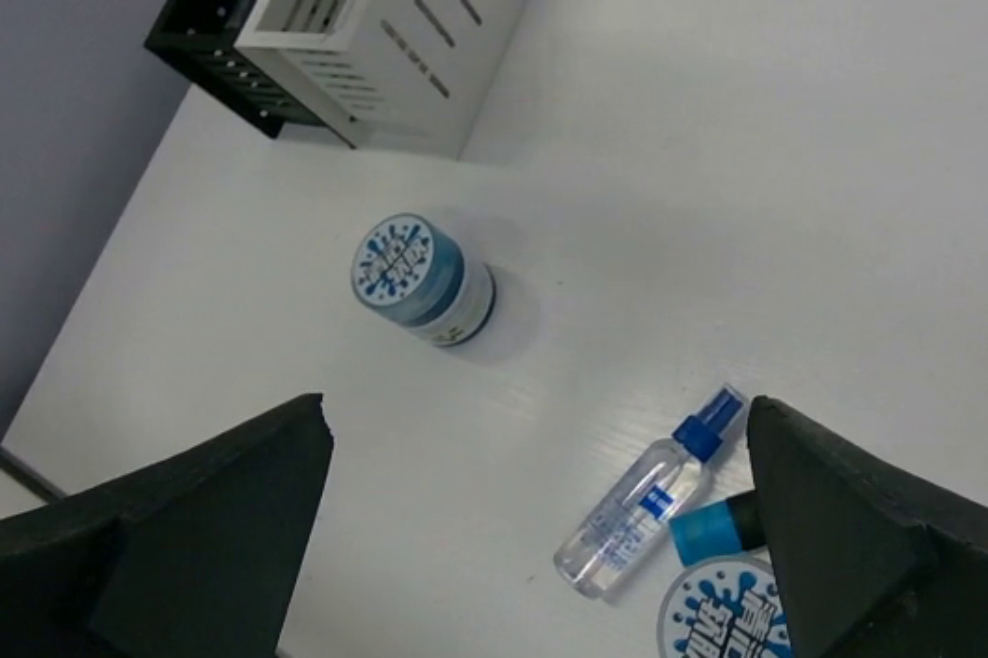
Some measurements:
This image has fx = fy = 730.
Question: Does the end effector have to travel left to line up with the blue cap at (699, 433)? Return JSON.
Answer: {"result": false}

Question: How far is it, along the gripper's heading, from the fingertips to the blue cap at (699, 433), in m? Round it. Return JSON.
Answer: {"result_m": 0.11}

